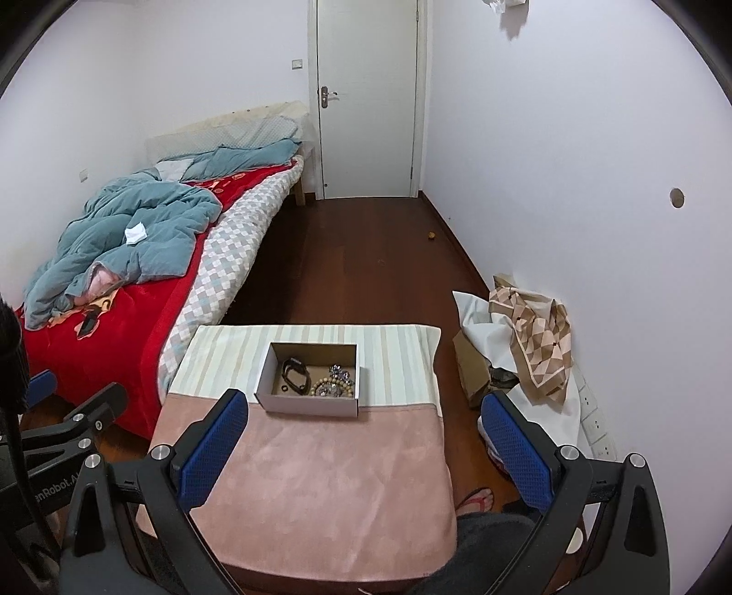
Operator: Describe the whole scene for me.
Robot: It's a narrow bedroom with white walls, a dark wood floor and a closed door at the far end. An unmade bed runs along the left, and some bags and packaging sit against the right wall. In front, a cloth-covered surface holds a small open box of jewelry, with gripper fingers in the foreground.
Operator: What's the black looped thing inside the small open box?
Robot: A wristband, looks like a fitness tracker
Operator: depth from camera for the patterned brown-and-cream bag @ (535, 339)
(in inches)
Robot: 31.2 in
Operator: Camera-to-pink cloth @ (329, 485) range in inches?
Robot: 15.7 in
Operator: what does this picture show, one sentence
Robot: A gripper's view of a small open box of accessories on a cloth-covered surface in a bedroom with an unmade bed.
